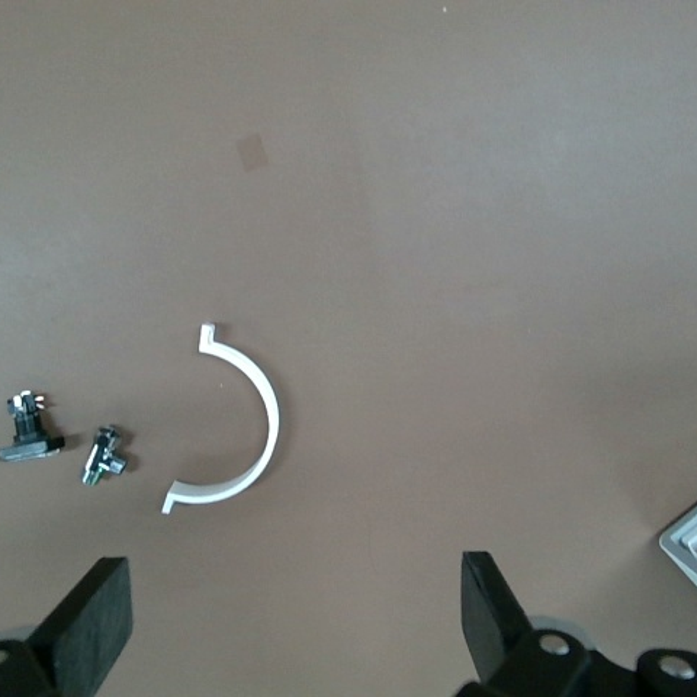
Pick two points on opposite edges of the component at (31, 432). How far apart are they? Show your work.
True size ≈ 6.6 cm
Edges: (31, 391), (31, 458)
Size in pixels = 458 - 391 = 67 px
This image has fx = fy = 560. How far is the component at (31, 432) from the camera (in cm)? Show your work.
Distance = focal length · true size / size in pixels = 560 · 6.6 / 67 = 55.2 cm
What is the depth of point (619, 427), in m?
0.563
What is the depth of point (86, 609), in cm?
12.4
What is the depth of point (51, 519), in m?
0.583
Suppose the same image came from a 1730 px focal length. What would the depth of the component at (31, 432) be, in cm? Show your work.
Distance = focal length · true size / size in pixels = 1730 · 6.6 / 67 = 170.4 cm
